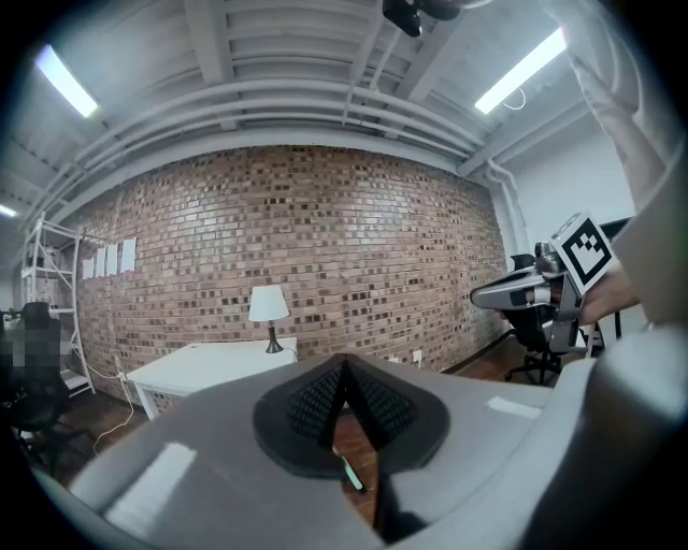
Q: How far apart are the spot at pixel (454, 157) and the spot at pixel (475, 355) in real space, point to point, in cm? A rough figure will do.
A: About 269 centimetres.
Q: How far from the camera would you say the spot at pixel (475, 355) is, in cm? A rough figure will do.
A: Approximately 153 centimetres.
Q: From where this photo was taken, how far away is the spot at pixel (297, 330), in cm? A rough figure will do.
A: Its depth is about 110 centimetres.
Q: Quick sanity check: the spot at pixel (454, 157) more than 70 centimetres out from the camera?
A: Yes
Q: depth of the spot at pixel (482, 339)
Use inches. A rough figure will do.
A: About 62 inches.
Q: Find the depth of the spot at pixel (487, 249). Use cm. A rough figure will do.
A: It's 175 centimetres away.
